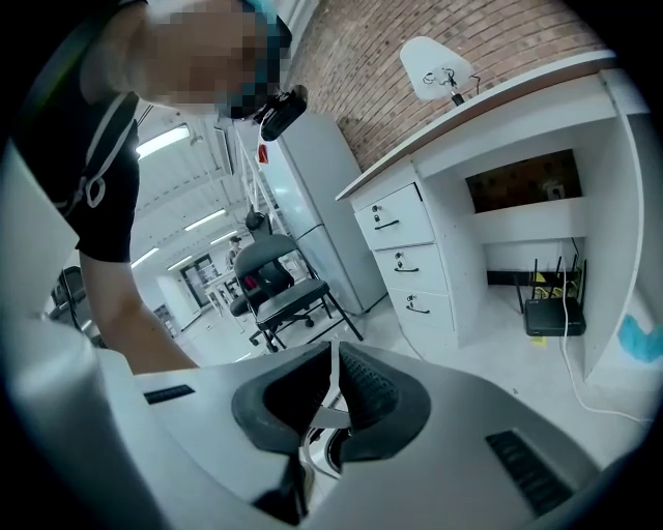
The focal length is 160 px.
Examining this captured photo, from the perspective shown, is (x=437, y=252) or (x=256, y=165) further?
(x=256, y=165)

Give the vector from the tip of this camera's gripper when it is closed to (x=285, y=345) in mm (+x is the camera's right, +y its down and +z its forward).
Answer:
(-376, 582, 1033)

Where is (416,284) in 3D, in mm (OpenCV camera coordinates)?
(323, 71, 559)

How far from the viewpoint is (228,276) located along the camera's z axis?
172.4 centimetres

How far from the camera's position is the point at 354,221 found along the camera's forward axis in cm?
104.3

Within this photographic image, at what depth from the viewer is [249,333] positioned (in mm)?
1684

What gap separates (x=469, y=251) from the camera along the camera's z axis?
20.44 inches

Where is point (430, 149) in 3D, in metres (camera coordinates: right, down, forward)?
(0.247, -0.296, 0.304)

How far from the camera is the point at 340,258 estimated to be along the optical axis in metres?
0.98

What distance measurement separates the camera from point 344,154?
102.4cm

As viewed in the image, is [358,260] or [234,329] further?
[234,329]

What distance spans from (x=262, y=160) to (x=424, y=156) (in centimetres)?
115.5

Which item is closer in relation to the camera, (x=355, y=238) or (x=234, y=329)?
(x=355, y=238)

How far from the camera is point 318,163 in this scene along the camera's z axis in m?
0.92

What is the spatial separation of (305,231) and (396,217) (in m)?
0.72

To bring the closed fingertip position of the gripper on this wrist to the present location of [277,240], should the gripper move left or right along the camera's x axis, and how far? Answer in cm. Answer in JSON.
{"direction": "left", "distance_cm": 38.8}

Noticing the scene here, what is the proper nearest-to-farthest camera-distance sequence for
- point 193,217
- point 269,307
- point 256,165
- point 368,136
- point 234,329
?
point 269,307
point 368,136
point 256,165
point 234,329
point 193,217

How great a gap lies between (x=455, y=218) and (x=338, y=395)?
849mm

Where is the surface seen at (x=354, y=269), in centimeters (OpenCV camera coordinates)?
(14.3, 2.6, 103.1)

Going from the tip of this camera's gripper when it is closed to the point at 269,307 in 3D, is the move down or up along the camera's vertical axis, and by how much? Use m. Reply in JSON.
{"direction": "down", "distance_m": 0.168}

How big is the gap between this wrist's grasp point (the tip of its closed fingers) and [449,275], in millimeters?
496

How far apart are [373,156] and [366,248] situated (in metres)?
0.70

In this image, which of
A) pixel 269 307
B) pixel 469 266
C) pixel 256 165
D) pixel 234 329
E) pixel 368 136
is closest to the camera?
pixel 469 266

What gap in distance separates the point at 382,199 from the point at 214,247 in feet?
17.27

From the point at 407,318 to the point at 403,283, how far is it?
21.4 centimetres

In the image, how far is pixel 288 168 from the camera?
83.9cm

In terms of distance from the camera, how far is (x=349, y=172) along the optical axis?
1037 mm
